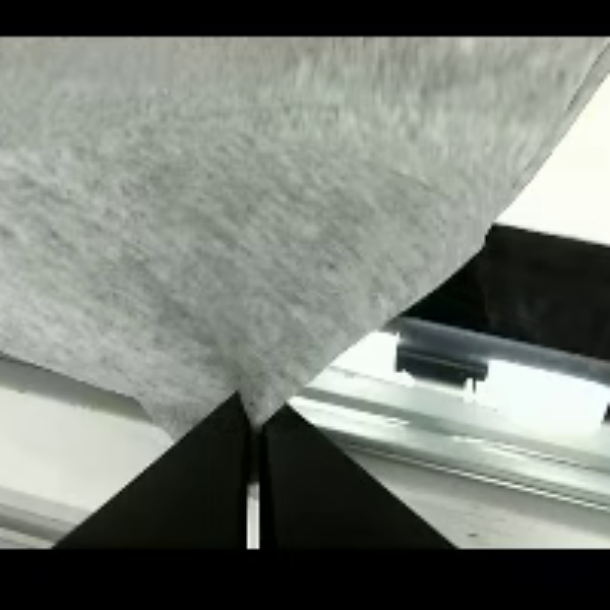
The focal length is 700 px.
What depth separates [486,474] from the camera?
0.920 feet

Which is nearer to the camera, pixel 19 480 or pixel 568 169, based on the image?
pixel 568 169

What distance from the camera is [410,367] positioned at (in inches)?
10.46

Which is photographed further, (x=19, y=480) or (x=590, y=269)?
(x=19, y=480)

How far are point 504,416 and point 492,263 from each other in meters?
0.062

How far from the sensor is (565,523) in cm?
28.3

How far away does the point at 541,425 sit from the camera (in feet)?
0.875

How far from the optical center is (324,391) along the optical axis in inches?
10.92

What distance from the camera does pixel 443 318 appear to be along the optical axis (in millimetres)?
255

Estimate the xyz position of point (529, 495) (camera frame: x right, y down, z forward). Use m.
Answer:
(0.088, 0.075, 0.281)

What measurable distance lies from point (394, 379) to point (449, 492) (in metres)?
0.056

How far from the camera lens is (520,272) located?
242 millimetres

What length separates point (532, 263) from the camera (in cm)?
24.0

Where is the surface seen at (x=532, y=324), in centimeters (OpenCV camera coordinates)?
(7.9, 0.7, 25.0)

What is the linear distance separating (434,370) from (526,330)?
3.5 centimetres

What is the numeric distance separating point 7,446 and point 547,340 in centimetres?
24.3

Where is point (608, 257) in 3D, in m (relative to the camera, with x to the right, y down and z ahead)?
(0.097, -0.015, 0.235)

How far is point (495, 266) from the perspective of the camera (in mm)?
243

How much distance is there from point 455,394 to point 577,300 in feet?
0.181

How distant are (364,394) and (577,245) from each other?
0.306ft
